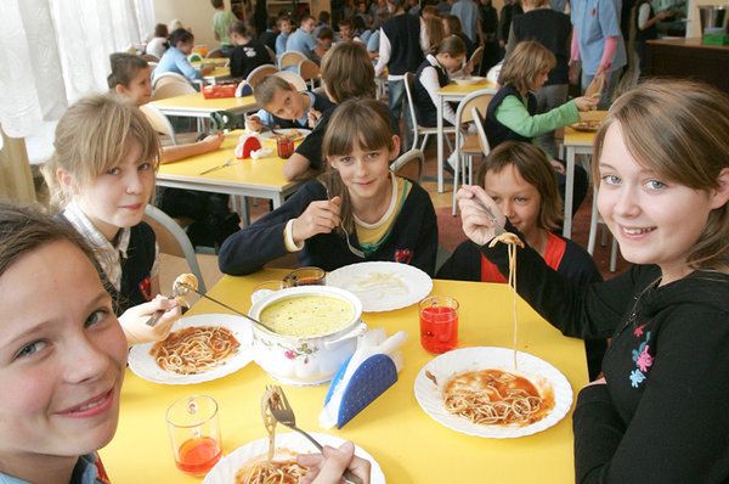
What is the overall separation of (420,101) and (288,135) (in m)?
2.02

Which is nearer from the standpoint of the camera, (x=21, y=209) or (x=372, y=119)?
(x=21, y=209)

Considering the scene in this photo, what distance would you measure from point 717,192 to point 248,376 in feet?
3.26

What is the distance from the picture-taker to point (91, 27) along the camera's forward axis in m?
4.67

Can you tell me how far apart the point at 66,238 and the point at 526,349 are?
0.98 metres

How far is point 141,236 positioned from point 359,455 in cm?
126

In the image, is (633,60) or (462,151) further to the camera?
(633,60)

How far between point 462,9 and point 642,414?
8713mm

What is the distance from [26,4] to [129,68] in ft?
3.45

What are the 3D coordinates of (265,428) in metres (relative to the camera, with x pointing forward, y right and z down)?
(1.17, -0.18, 0.35)

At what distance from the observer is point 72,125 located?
6.09 feet

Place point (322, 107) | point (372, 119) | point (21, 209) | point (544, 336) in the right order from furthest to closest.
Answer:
1. point (322, 107)
2. point (372, 119)
3. point (544, 336)
4. point (21, 209)

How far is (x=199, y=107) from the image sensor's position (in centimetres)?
488

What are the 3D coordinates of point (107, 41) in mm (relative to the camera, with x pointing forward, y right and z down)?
(5215, -2137, -1662)

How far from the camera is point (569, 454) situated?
42.4 inches

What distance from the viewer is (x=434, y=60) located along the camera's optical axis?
5332mm

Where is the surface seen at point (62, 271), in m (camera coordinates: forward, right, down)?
(0.84, -0.40, 0.04)

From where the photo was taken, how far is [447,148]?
21.1ft

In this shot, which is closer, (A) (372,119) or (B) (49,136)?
(A) (372,119)

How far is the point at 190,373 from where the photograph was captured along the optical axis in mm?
1336

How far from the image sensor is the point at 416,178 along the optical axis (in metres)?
2.92

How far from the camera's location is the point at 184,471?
1.06 m

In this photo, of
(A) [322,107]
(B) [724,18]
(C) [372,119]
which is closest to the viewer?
(C) [372,119]
